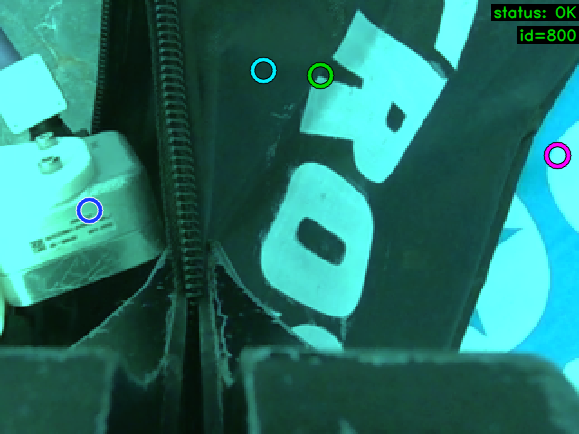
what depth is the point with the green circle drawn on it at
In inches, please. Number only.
8.6
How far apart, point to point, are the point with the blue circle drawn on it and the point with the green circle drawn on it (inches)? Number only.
4.8
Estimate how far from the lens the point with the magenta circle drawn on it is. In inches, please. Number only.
10.0
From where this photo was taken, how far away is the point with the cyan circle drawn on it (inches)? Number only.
7.8
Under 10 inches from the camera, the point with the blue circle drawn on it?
yes
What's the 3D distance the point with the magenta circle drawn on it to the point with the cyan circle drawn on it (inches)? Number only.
5.3
